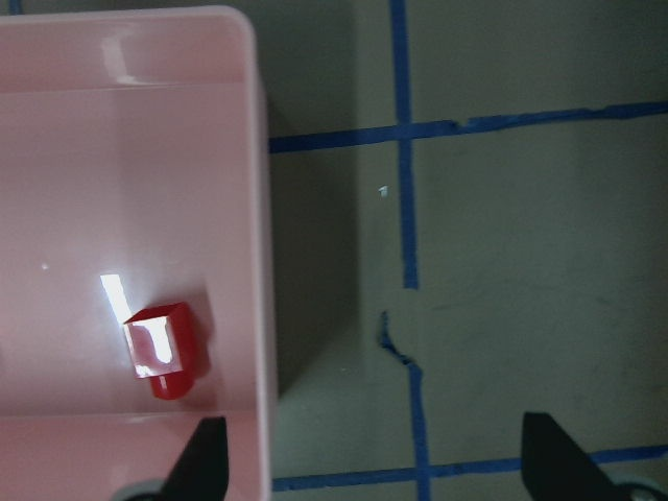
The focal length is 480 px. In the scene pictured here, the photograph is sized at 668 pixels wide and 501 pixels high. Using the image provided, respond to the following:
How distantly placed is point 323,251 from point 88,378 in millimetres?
187

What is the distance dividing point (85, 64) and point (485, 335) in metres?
0.300

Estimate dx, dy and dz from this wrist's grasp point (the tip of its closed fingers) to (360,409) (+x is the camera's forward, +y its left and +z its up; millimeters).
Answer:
(179, -3, -54)

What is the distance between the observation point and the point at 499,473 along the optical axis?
34.6 cm

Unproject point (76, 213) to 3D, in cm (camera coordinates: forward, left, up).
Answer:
(31.8, 17.4, 2.2)

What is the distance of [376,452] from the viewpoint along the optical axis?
0.343m

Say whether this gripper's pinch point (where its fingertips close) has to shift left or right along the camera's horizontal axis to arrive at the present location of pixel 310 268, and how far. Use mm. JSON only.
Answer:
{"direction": "left", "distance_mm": 31}

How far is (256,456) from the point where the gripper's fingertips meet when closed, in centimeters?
15.3

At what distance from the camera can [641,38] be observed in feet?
1.007

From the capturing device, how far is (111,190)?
12.46 inches

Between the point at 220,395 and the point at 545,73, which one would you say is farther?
the point at 220,395

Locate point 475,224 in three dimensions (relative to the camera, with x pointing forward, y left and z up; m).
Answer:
(0.322, -0.090, 0.015)

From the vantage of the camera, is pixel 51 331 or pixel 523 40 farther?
pixel 51 331

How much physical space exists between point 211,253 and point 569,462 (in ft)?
0.837

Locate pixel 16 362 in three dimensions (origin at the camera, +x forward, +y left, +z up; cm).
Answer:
(33.3, 22.5, -8.0)

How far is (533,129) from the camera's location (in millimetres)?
314

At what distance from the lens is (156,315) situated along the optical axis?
0.306 meters

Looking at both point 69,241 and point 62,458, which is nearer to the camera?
point 62,458

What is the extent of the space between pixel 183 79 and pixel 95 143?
7.2 centimetres

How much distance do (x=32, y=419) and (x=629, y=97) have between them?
1.510 ft

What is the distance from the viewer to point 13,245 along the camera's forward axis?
1.053 ft

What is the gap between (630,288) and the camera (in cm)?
32.8

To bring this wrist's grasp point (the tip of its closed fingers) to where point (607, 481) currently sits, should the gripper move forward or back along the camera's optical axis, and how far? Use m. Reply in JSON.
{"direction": "back", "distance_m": 0.048}

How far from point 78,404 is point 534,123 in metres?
0.365

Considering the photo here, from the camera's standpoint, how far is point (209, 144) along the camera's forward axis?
0.313 metres
